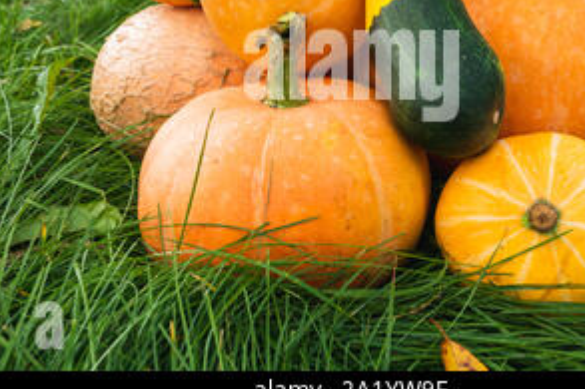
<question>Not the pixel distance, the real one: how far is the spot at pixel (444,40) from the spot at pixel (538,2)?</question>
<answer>Around 152 millimeters</answer>
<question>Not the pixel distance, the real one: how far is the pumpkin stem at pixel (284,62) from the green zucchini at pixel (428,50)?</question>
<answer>Around 137 millimeters</answer>
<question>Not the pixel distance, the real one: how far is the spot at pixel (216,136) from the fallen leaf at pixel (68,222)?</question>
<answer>Around 182 millimeters</answer>
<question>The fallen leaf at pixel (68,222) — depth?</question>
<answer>Around 749 millimeters</answer>
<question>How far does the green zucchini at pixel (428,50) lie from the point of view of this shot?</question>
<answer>Around 697 millimeters</answer>
